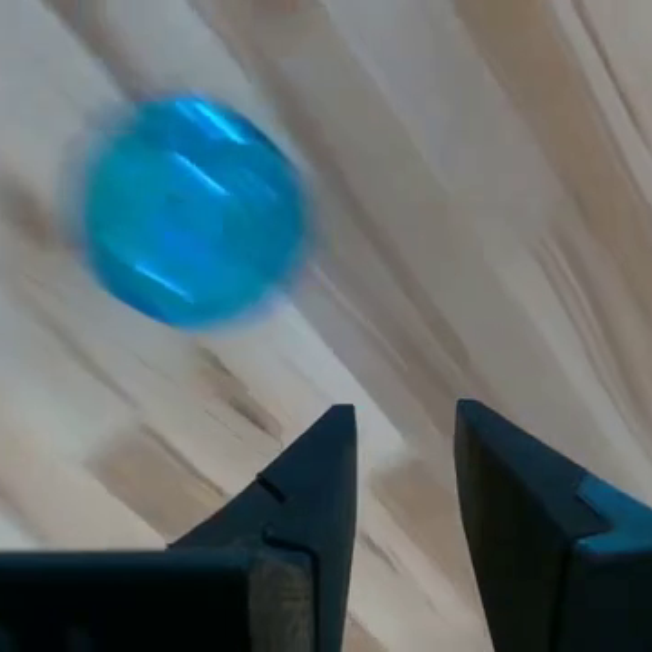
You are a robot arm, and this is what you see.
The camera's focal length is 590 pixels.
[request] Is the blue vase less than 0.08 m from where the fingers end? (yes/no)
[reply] no
